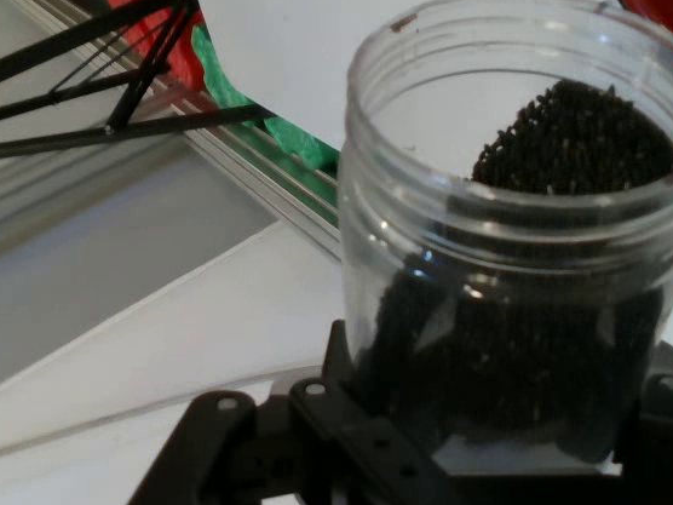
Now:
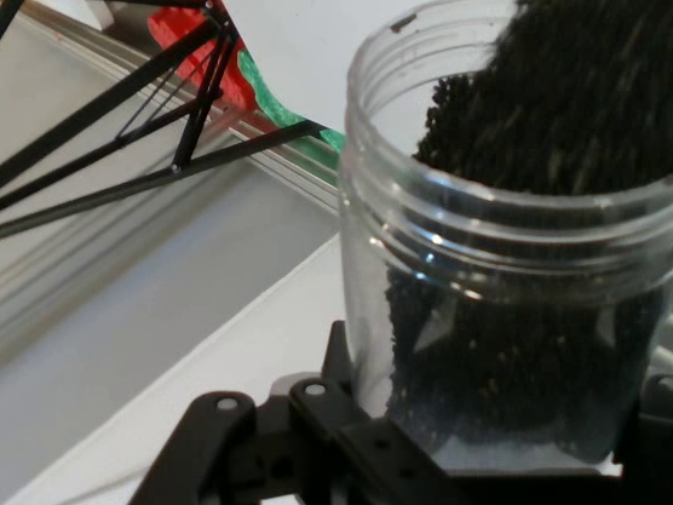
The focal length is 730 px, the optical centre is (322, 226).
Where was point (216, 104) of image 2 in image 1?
[160, 79]
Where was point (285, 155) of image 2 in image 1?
[225, 140]
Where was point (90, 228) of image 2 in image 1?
[5, 183]
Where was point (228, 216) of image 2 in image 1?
[156, 193]
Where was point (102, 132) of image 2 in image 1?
[32, 85]
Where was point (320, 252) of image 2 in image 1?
[250, 242]
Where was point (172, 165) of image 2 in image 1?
[105, 126]
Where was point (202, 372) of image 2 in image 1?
[104, 349]
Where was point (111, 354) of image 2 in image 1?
[8, 317]
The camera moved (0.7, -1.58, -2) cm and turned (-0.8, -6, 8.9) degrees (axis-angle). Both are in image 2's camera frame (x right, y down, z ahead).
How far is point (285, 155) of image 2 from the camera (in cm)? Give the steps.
Match in image 1: (225, 140)
Lens distortion: small
Without the rotation = (225, 140) rotated by (0.8, 6, -8.9) degrees = (289, 141)
Disparity in y = 141 - 155 = -14 px
Pixels from centre = 141 - 226 = -85 px
Depth = (focal length · move down - pixels from centre · move ahead) / disparity = (730 · (-1.58) - (-85) · (-2)) / (-14) = (-1153.4 - 170) / (-14) = -1323.4 / (-14) = 94.5 cm
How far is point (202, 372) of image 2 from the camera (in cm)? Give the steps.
Match in image 1: (104, 349)
Lens distortion: small
Without the rotation = (104, 349) rotated by (0.8, 6, -8.9) degrees = (205, 361)
Disparity in y = 361 - 372 = -11 px
Pixels from centre = 361 - 226 = 135 px
Depth = (focal length · move down - pixels from centre · move ahead) / disparity = (730 · (-1.58) - 135 · (-2)) / (-11) = (-1153.4 - (-270)) / (-11) = -883.4 / (-11) = 80.3 cm
